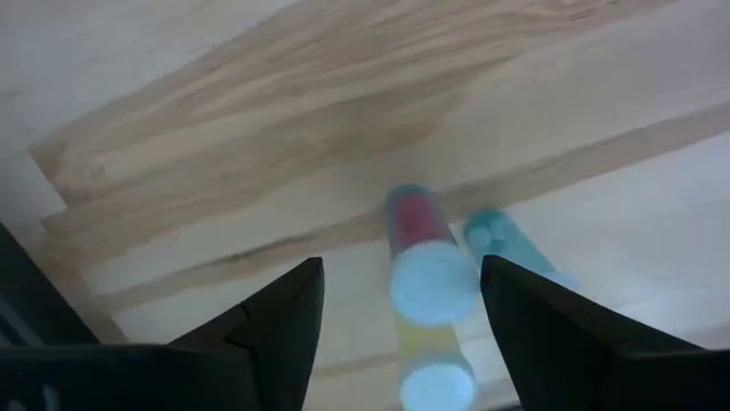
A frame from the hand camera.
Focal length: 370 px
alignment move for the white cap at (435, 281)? Right: 0.9 cm and down: 0.0 cm
